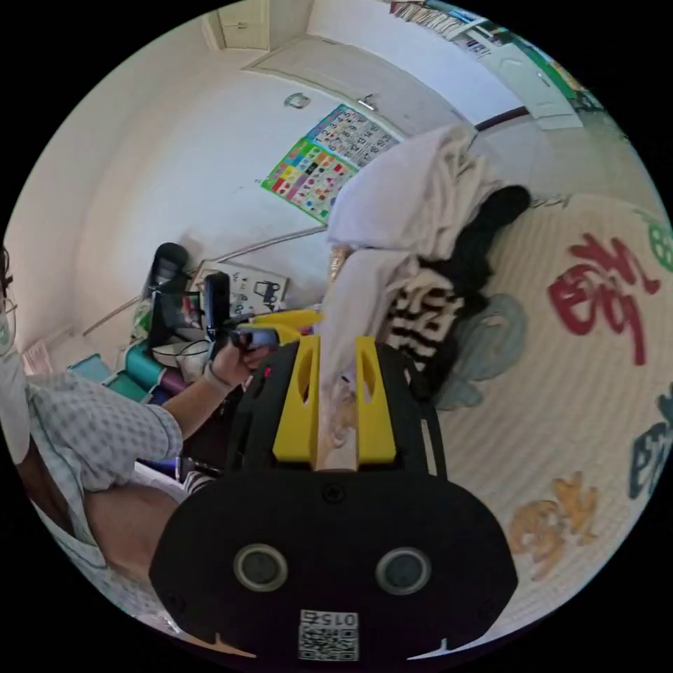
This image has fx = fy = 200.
In camera coordinates, pixel (247, 211) has a depth of 106 centimetres.
The depth of pixel (244, 249) is 115 centimetres.
The camera sees pixel (260, 259) at a depth of 120 centimetres.
From the viewpoint of this photo, pixel (296, 188) is 105 centimetres away.
